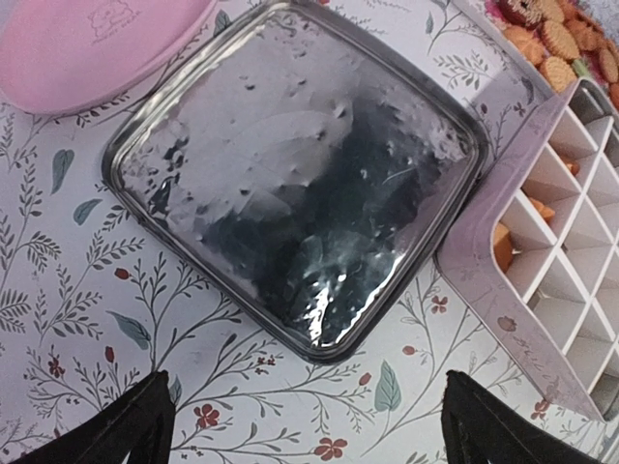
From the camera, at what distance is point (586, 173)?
0.512 feet

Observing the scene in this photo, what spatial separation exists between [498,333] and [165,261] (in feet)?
0.679

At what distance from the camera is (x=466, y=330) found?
0.603 ft

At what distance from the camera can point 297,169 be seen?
0.607 ft

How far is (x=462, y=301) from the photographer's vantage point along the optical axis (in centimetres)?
18.6

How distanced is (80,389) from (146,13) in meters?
0.267

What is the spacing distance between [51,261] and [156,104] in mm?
122

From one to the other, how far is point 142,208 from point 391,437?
0.667 ft

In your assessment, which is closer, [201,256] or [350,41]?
[201,256]

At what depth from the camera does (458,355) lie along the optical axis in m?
0.181

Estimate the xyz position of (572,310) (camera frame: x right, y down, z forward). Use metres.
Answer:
(0.159, 0.050, 0.149)

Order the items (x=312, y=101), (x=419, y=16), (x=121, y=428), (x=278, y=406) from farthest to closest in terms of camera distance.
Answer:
(x=419, y=16)
(x=312, y=101)
(x=278, y=406)
(x=121, y=428)

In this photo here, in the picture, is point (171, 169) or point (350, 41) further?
point (350, 41)

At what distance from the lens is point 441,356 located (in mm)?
180

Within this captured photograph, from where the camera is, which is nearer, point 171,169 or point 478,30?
point 171,169

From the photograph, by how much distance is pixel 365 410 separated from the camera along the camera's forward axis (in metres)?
0.172

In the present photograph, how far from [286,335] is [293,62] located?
168mm

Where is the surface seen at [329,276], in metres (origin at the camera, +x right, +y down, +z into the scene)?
(0.012, 0.027, 0.179)

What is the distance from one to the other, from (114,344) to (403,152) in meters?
0.210

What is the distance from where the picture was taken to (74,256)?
17.0cm

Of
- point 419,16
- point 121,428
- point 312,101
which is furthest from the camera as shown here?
point 419,16

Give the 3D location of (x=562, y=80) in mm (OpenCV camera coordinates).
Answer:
(221, -127, 206)

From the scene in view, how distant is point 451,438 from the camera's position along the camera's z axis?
81mm
